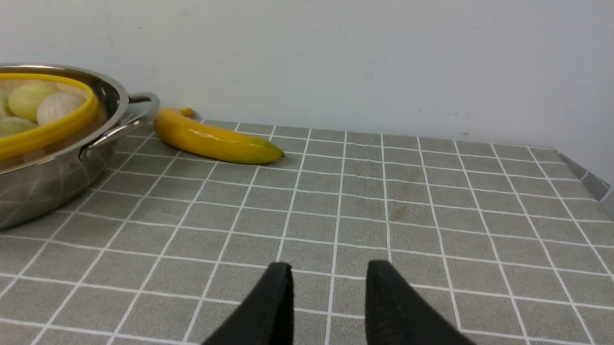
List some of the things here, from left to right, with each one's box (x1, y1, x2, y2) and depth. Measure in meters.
- metal bowl: [0, 64, 160, 230], 0.330 m
- pale green fruit: [0, 117, 37, 138], 0.384 m
- pale green fruit: [0, 91, 11, 120], 0.431 m
- pale green fruit: [8, 80, 59, 122], 0.427 m
- yellow banana: [154, 108, 284, 164], 0.467 m

